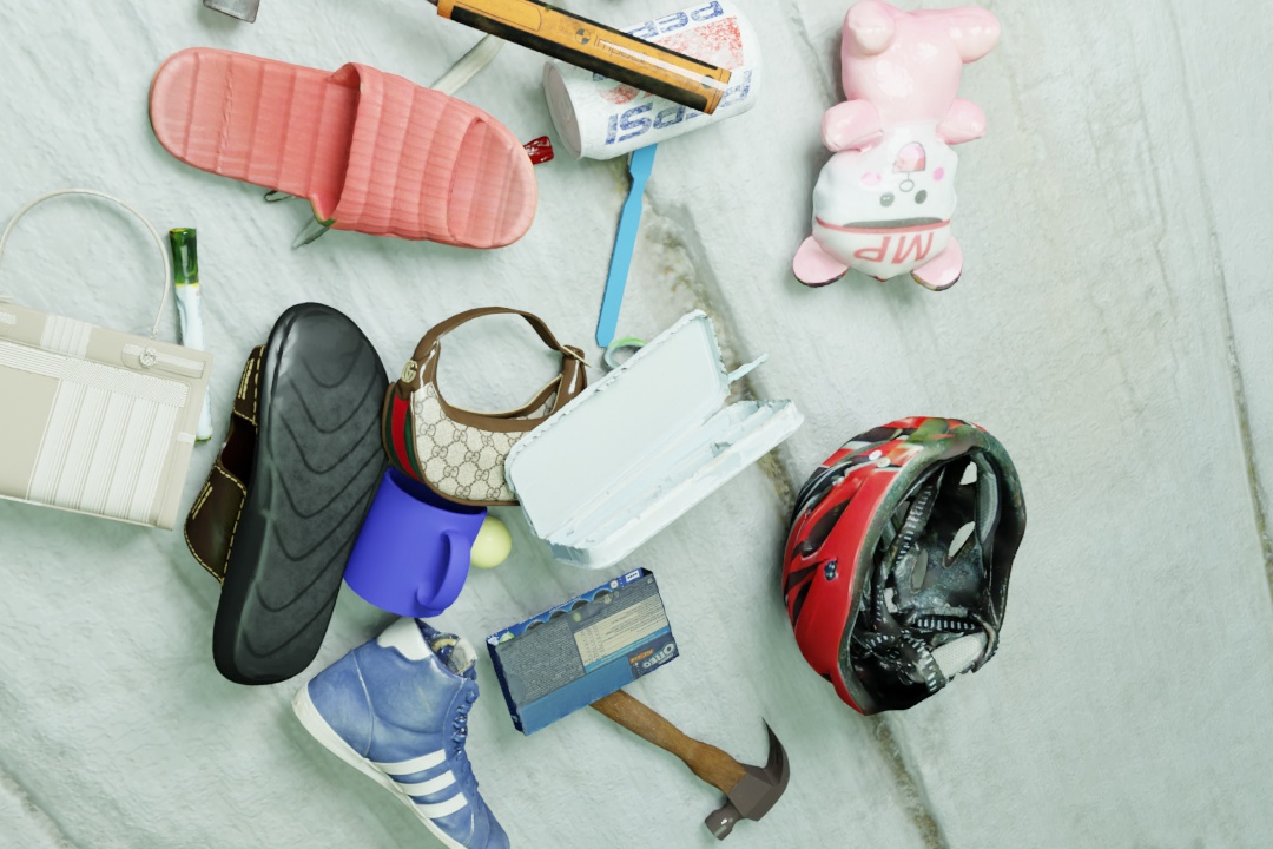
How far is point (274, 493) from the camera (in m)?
0.71
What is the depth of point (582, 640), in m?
0.87
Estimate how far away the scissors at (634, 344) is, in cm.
87.4
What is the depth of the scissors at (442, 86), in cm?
73.1
